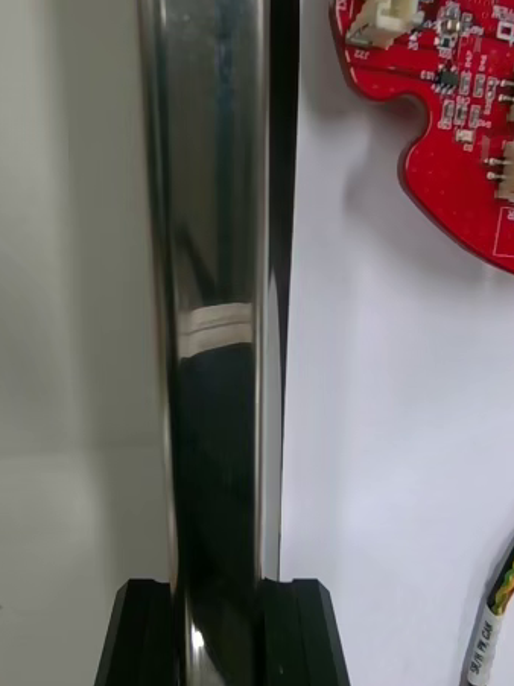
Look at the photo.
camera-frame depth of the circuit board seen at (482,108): 10.2 cm
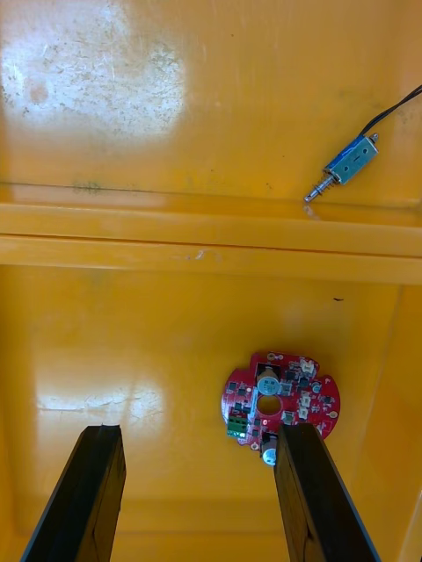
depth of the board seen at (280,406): 26.4 cm
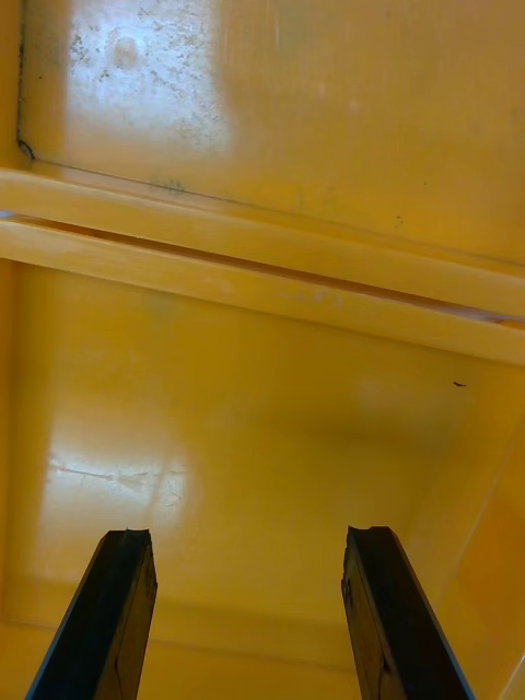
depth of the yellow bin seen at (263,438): 25.6 cm
